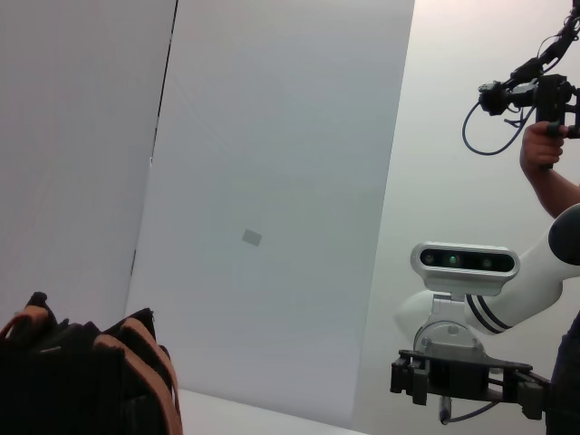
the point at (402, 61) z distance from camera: 940 millimetres.
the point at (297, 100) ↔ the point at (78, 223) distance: 410 millimetres.
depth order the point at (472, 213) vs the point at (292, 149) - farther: The point at (472, 213).
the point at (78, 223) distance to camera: 801 millimetres.
